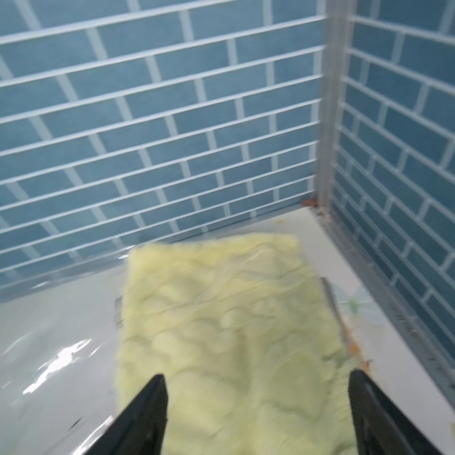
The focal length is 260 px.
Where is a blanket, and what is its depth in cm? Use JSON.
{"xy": [230, 315], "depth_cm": 26.7}
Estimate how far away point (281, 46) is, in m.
0.426
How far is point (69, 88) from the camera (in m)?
0.374
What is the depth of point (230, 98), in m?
0.450
